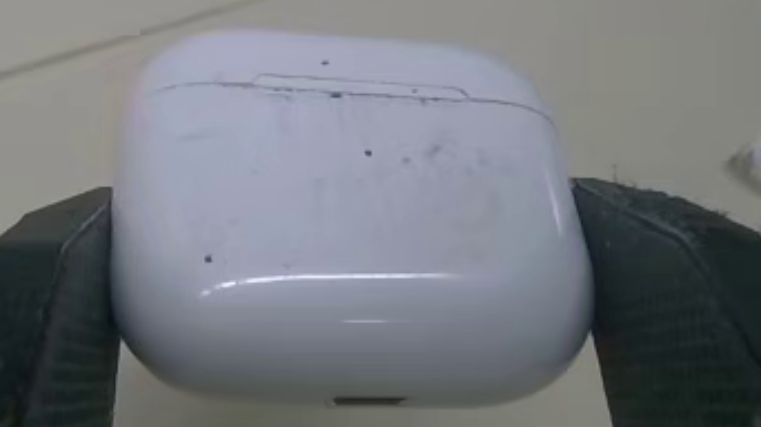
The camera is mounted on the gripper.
| the small glossy white earbud case near (350, 221) physical width | 0.05 m |
| the small glossy white earbud case near (350, 221) camera distance | 0.09 m |
